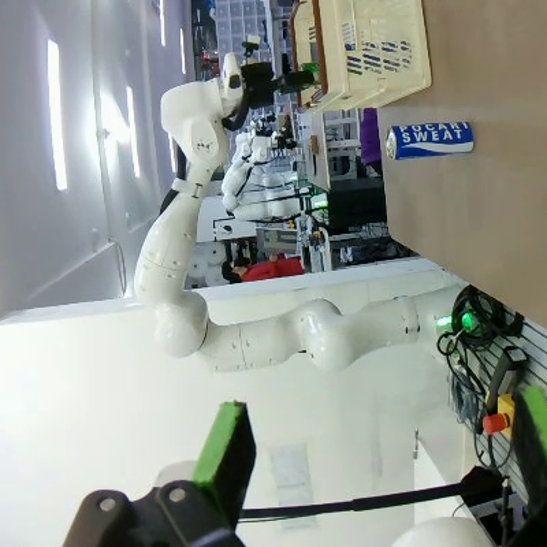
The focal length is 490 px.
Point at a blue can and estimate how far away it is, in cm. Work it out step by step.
Pixel: (430, 140)
Edges: (385, 144), (474, 136)
Span in the image = √((474 − 385)² + (144 − 136)²) = 89 px
True span ≈ 14.1 cm
Depth = focal length × true span / span in the image = 490 × 14.1 / 89 = 77.6 cm
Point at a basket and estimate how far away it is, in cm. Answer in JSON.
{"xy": [365, 36], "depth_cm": 83.0}
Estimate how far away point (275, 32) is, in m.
6.85
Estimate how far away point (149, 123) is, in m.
5.10
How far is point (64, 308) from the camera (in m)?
2.06
